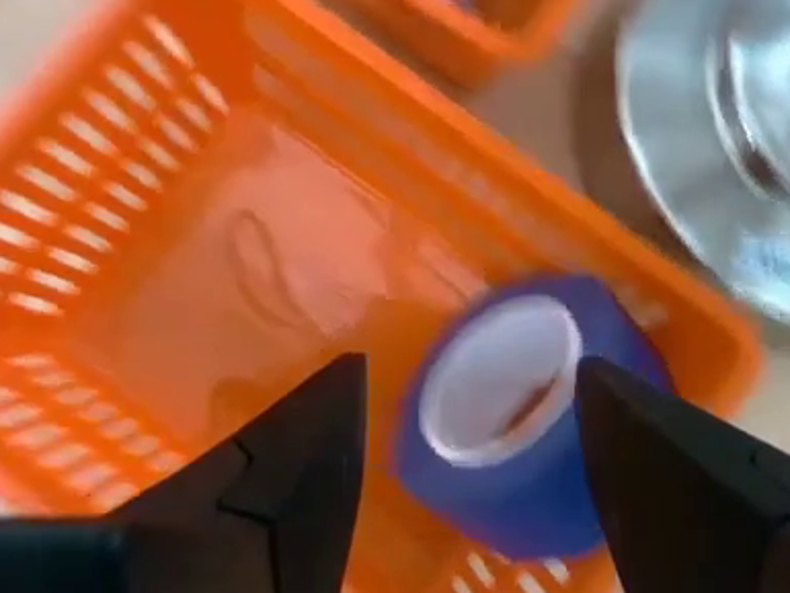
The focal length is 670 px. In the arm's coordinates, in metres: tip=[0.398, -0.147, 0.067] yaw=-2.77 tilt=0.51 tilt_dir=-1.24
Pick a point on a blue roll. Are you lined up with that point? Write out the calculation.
Blue roll: pixel (489, 450)
Where the gripper would land: (460, 384)
Error right in the image: about 0.005 m
Error up in the image: about -0.013 m
Image right, in the arm's axes = (cos(yaw), sin(yaw)) = (cos(-2.77), sin(-2.77)) = (-0.932, -0.363)
Image up, in the arm's axes = (-sin(yaw), cos(yaw)) = (0.363, -0.932)
Move = error right * image right + error up * image up = 0.005 * (-0.932, -0.363) + (-0.013) * (0.363, -0.932) = (-0.009, 0.010) m
Target = tip + move = (0.398, -0.147) + (-0.009, 0.010) = (0.389, -0.137) m
Length of the move = sqrt((-0.009)^2 + 0.010^2) = 0.013 m
Lined up (within 0.02 m)? 0.013 < 0.02, so yes
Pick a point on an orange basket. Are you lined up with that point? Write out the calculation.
Orange basket: pixel (228, 210)
Where the gripper would land: (460, 384)
Error right in the image: about -0.061 m
Error up in the image: about 0.047 m
Image right, in the arm's axes = (cos(yaw), sin(yaw)) = (cos(-2.77), sin(-2.77)) = (-0.932, -0.363)
Image up, in the arm's axes = (-sin(yaw), cos(yaw)) = (0.363, -0.932)
Move = error right * image right + error up * image up = -0.061 * (-0.932, -0.363) + 0.047 * (0.363, -0.932) = (0.074, -0.022) m
Target = tip + move = (0.398, -0.147) + (0.074, -0.022) = (0.472, -0.169) m
Length of the move = sqrt(0.074^2 + (-0.022)^2) = 0.077 m
Lined up (within 0.02 m)? 0.077 >= 0.02, so no
